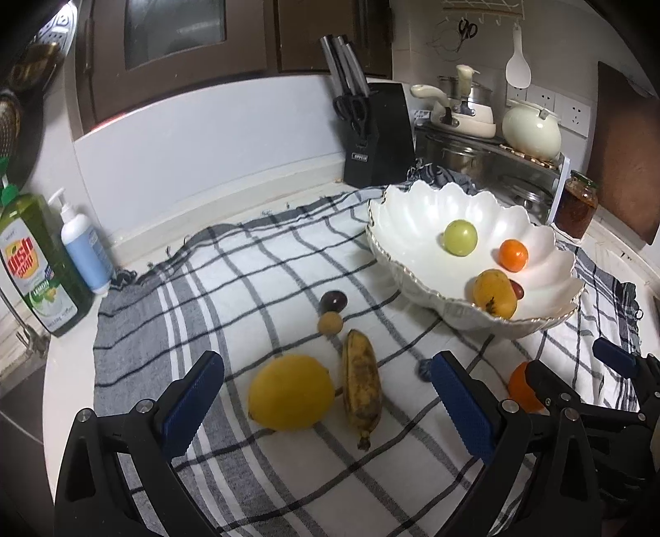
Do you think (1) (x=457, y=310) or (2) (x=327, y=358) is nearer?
(1) (x=457, y=310)

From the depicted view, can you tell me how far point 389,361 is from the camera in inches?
8.38

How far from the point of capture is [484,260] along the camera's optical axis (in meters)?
0.30

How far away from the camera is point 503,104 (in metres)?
0.45

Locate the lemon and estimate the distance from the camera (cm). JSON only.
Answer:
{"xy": [291, 393], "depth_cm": 14.8}

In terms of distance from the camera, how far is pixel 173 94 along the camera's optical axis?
290 mm

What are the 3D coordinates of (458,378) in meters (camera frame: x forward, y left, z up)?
(0.080, -0.049, -0.036)

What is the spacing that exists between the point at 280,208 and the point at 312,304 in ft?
0.82

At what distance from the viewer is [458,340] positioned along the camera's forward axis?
0.22 m

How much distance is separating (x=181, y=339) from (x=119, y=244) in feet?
0.85

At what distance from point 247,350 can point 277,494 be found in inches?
5.34

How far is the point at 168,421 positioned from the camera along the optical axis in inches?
2.23

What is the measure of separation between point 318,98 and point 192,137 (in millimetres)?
262

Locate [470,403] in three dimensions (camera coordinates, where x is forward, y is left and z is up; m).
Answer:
(0.068, -0.048, -0.041)

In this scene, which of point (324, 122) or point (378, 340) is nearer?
point (378, 340)

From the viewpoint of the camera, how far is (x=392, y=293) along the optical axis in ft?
0.91

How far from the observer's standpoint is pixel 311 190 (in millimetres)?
509

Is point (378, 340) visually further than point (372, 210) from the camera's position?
No
